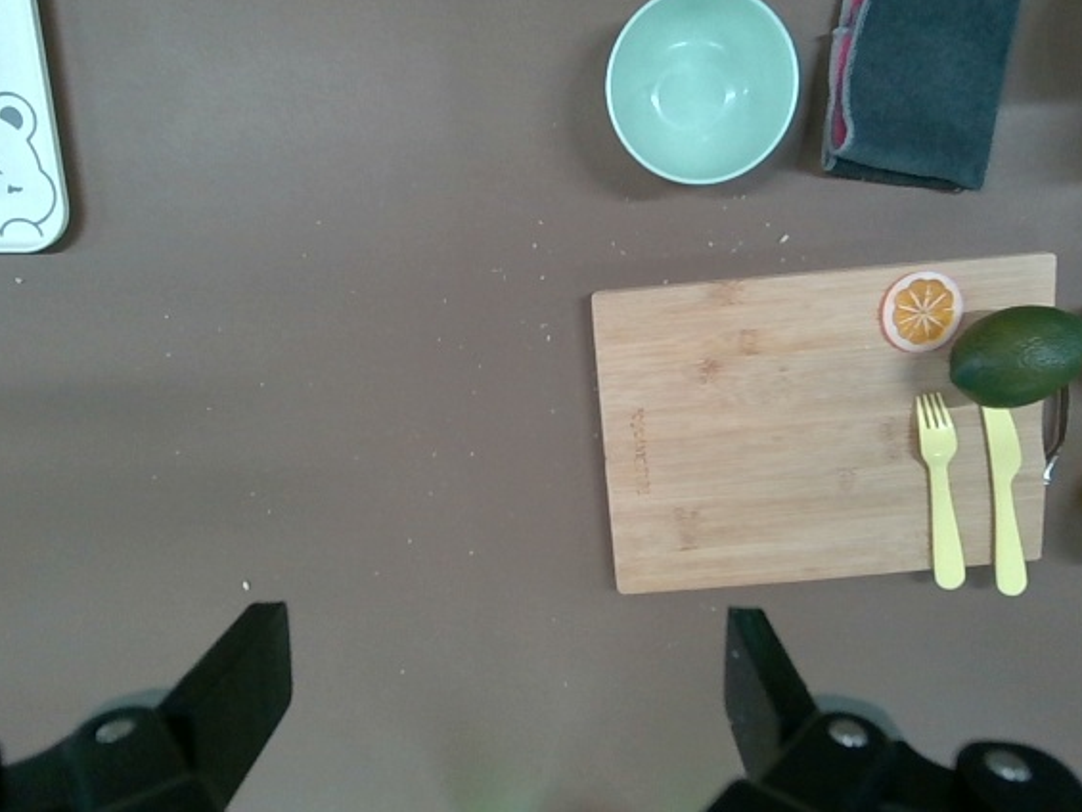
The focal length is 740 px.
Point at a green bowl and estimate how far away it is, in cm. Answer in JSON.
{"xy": [701, 73], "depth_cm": 49.3}
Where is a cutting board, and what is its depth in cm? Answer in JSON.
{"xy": [757, 395], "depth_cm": 54.1}
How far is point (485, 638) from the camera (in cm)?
60.6
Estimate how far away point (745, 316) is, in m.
0.529
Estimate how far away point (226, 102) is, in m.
0.520
